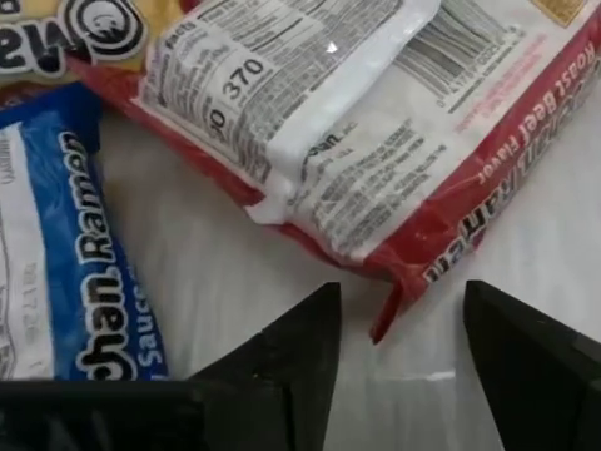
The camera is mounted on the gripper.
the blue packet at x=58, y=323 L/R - Left
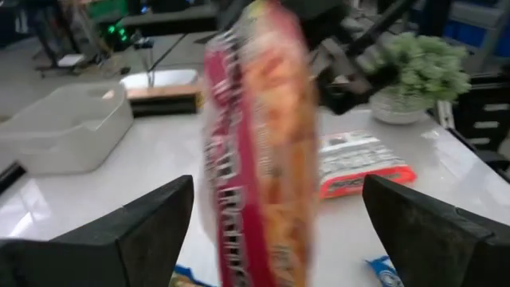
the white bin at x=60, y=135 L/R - Left
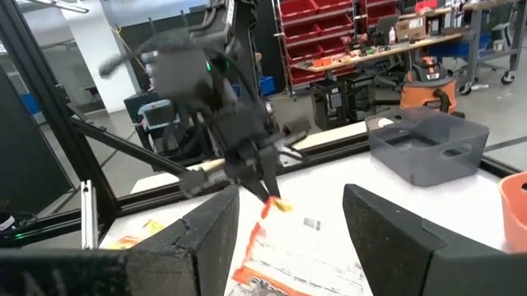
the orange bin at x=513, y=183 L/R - Right
